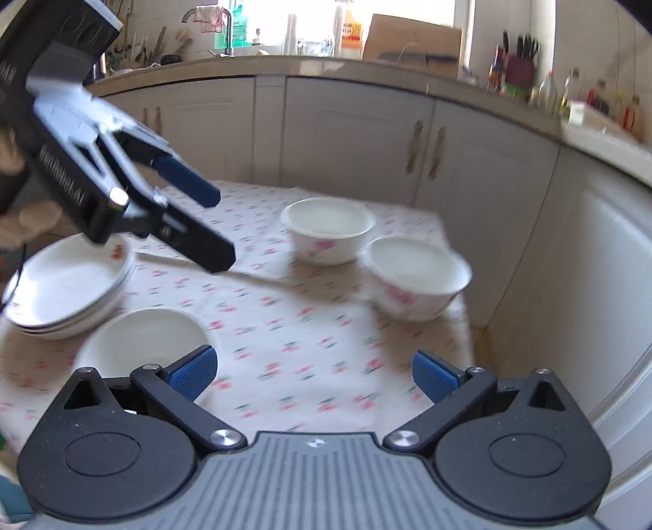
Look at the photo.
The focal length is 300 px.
the depth at the counter @ (x=503, y=107)? Close to 52.9 centimeters.
Compute the norm of the vector from the counter @ (x=503, y=107) to point (x=294, y=213). About 58.6 centimeters.
Which is further into the scene, point (x=100, y=175) or point (x=377, y=296)? It would be point (x=377, y=296).
Give an estimate of the distance between point (x=391, y=135) and the plain white bowl @ (x=140, y=347). I get 71.7 centimeters.
Distance from camera: which is greater, the plain white bowl @ (x=140, y=347) or point (x=226, y=77)? Point (x=226, y=77), it's more distant.
Measured from the camera, is point (x=145, y=226) farther than point (x=133, y=487)? Reply YES or NO. YES
Can you tell me whether point (x=294, y=213) or point (x=391, y=135) is closer to the camera? Point (x=294, y=213), it seems.
Estimate the distance that separates point (x=100, y=175) and point (x=226, y=77). Roughly 80.8 centimeters in a straight line.
